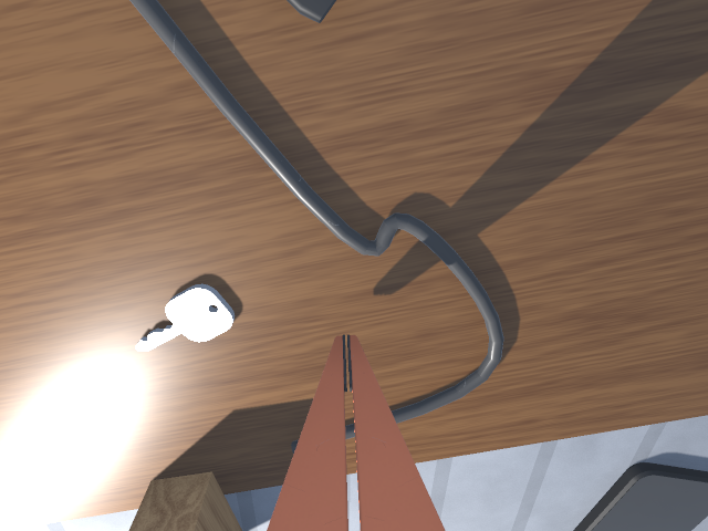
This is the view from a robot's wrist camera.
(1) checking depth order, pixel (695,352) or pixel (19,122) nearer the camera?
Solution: pixel (19,122)
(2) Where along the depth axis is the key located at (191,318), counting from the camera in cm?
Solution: 17.0cm
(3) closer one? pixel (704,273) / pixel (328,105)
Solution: pixel (328,105)
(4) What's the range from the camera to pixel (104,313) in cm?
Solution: 17.1cm
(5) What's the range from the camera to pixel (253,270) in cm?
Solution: 16.4cm
